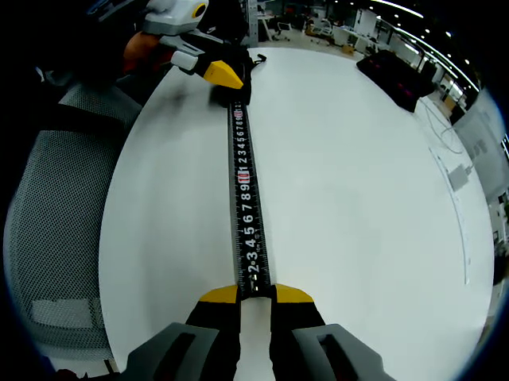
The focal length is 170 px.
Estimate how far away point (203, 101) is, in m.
0.229
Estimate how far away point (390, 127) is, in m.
0.204
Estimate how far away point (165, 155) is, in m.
0.185
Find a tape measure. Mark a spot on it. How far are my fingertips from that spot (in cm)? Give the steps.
Where the fingertips would meet: pixel (260, 279), depth: about 12.5 cm
Tape measure: pixel (250, 249), depth: about 11.7 cm
Forward = object depth - fingertip depth = 11.7 - 12.5 = -0.8 cm
Right of the fingertips: about -0.8 cm
Down from the fingertips: about -2.8 cm
Straight-line distance = sqrt(forward^2 + right^2 + down^2) = sqrt((-0.8)^2 + (-0.8)^2 + (-2.8)^2) = 3.0 cm
